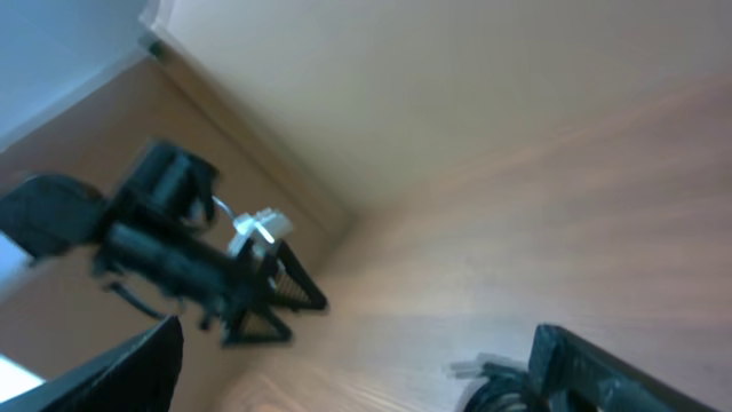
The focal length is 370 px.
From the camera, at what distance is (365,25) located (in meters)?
0.710

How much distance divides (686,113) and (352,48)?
1.848ft

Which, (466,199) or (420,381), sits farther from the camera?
(466,199)

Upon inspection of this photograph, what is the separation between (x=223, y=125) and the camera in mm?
1095

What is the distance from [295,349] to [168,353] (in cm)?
76.6

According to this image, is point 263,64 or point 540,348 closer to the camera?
point 540,348

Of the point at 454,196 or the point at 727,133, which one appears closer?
the point at 727,133

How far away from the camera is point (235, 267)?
0.340 metres

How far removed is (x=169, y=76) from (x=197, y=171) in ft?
2.859

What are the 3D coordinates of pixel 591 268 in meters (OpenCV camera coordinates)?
(0.253, 0.070, 0.406)

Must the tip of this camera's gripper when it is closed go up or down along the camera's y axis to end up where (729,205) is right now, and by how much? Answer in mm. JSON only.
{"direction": "up", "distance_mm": 35}

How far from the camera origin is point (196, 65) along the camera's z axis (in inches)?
42.71

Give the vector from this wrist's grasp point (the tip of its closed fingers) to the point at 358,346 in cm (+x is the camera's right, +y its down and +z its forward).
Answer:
(-0.6, 20.5, 53.5)

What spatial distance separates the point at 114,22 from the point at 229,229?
645mm

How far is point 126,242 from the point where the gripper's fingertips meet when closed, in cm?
31.0

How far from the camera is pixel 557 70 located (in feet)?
1.935

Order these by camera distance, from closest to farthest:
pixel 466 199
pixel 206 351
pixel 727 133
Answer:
pixel 727 133
pixel 466 199
pixel 206 351

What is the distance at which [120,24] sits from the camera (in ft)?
3.303

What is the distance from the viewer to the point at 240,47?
36.75 inches

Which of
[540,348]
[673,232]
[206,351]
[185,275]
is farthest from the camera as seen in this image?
[206,351]

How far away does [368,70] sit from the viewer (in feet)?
2.573

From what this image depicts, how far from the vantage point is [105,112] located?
958 mm

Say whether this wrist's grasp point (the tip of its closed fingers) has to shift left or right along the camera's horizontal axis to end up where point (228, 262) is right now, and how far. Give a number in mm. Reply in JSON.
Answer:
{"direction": "left", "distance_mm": 124}

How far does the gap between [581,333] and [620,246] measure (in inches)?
4.34

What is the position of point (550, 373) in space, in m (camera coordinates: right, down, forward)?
(0.045, 0.041, 0.089)

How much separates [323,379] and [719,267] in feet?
1.811

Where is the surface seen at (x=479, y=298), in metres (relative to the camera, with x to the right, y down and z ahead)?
(0.159, 0.126, 0.502)
